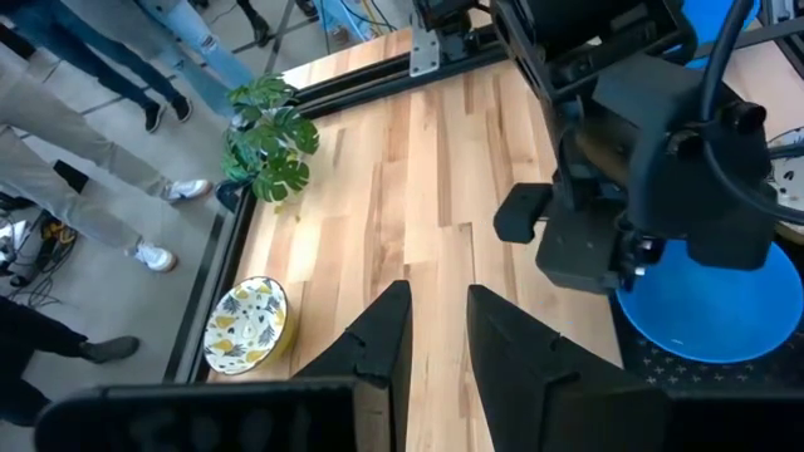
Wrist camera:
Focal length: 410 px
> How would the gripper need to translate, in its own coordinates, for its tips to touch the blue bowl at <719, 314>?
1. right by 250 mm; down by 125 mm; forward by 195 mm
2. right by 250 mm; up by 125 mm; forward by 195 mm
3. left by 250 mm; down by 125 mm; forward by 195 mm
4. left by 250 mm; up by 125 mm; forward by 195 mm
1.
